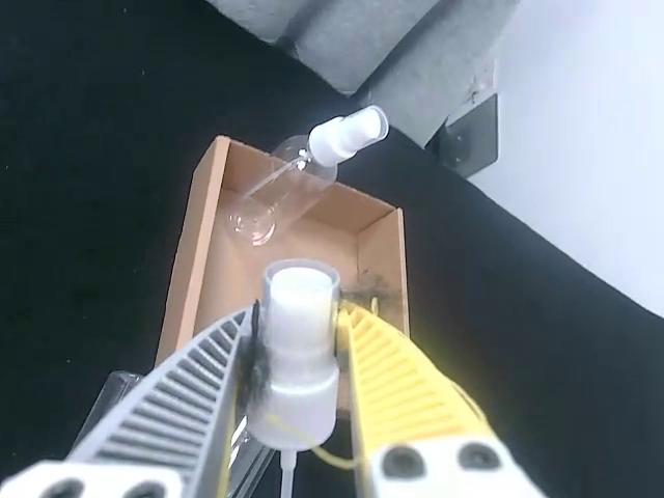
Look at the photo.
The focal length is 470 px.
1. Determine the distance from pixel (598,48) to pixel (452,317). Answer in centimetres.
From pixel (598,48) to pixel (452,317) it is 109.5 cm.
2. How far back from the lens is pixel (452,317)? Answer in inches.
In this image, the depth of pixel (452,317) is roughly 17.1 in.
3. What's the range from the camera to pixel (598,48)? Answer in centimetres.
The camera is separated from pixel (598,48) by 118.3 cm.
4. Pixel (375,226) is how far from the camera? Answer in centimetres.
The distance between the lens and pixel (375,226) is 40.0 cm.
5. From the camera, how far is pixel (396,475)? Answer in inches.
Seen from the camera, pixel (396,475) lies at a depth of 3.0 in.
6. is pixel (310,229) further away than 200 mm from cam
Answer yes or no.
yes
